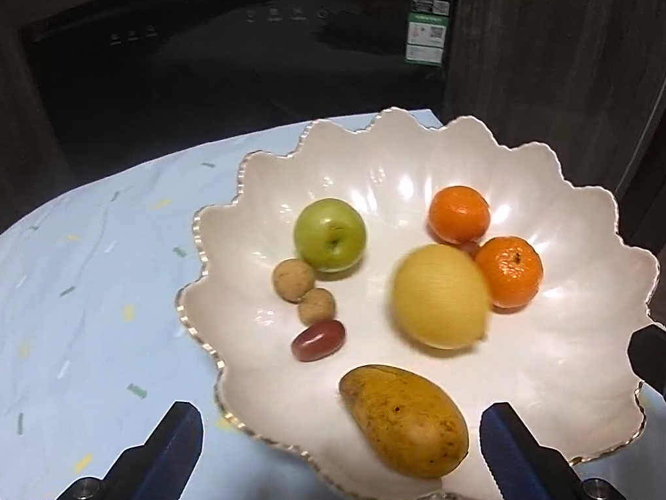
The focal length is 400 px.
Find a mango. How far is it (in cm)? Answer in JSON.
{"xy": [404, 420], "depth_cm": 16.4}
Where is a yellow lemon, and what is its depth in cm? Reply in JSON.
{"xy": [442, 295], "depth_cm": 20.4}
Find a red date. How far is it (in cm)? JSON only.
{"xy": [317, 340], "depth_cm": 22.8}
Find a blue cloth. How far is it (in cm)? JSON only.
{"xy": [50, 325], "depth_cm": 25.2}
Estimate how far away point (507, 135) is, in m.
0.485
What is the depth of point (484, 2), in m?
0.342
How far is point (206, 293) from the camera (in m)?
0.206
